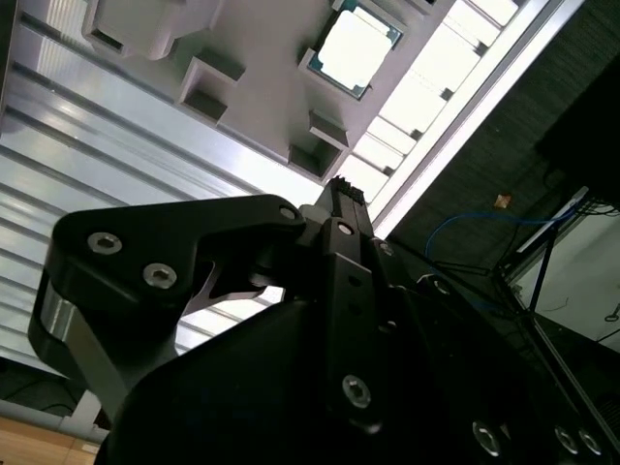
So how far away from us is the surface at [248, 418] in this picture?
~6.1 centimeters.
So how far away from us is the surface at [448, 175] in this picture?
~123.8 centimeters.
So how far away from us is the surface at [537, 76] in this picture?
~107.9 centimeters.
So how far away from us is the surface at [216, 364] in this picture?
~6.7 centimeters.
So how far away from us is the surface at [429, 111] in this picture?
~31.7 centimeters.
So how far away from us is the surface at [291, 47] in this picture?
~28.6 centimeters.
Find the distance between the surface at [429, 111] and the surface at [448, 175].
~98.8 centimeters.
